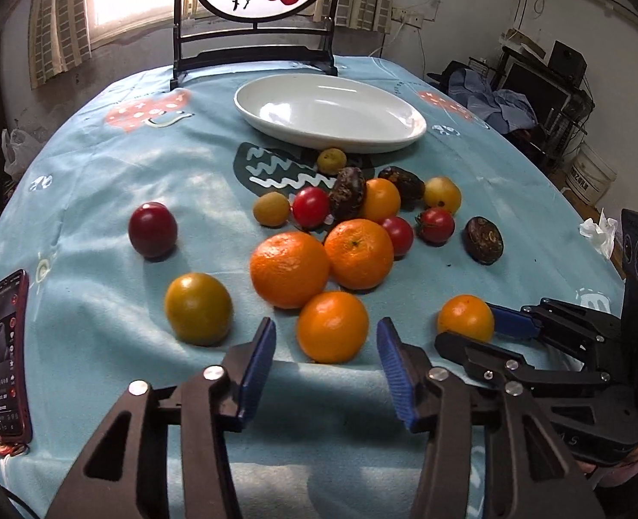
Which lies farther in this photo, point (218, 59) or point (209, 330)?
point (218, 59)

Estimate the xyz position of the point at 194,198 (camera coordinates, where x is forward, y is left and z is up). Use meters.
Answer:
(0.208, 0.109, 0.053)

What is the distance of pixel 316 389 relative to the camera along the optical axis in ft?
0.36

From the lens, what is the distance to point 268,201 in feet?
0.61

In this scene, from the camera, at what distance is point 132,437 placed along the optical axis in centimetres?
4.4

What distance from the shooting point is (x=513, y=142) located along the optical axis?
79.1 centimetres

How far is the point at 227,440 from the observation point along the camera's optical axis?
107mm

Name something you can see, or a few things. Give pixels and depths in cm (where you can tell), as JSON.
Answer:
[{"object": "white oval plate", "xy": [325, 107], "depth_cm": 34.4}, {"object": "round orange", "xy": [332, 327], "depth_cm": 12.4}, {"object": "red phone", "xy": [7, 357]}, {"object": "dark plum", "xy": [152, 229], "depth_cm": 15.1}, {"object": "crumpled tissue", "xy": [598, 232]}, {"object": "greenish citrus", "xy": [199, 308], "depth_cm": 12.1}]

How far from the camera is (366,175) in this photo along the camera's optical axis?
256 mm

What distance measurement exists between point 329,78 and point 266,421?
0.47m

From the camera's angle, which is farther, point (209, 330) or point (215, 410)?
point (209, 330)

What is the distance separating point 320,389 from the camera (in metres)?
0.11

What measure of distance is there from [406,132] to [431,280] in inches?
9.10

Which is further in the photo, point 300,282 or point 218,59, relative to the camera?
point 218,59

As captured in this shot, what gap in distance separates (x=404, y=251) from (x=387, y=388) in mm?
105

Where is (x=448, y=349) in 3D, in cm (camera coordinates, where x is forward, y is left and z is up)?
(13.0, -7.3, -5.1)

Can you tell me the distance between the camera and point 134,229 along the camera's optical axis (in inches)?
5.77

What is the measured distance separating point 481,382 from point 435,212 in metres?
0.14
